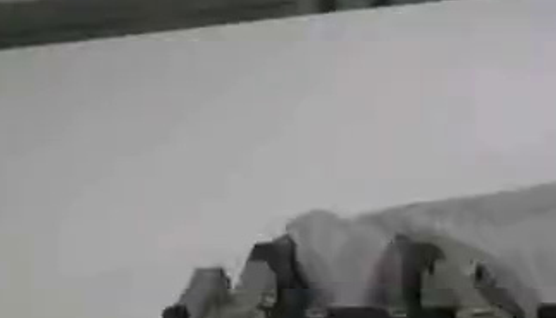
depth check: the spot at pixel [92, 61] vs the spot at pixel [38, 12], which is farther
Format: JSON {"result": "spot at pixel [38, 12]"}
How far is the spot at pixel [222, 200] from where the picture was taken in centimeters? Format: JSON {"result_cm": 26.6}
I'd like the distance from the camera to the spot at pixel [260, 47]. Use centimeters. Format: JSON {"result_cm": 39.5}
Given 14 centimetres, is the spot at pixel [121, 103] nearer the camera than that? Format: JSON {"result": false}
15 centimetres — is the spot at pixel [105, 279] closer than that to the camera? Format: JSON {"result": false}
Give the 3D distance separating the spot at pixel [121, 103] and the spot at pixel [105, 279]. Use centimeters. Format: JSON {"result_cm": 13.4}
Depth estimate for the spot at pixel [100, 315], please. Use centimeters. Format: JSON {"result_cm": 21.5}
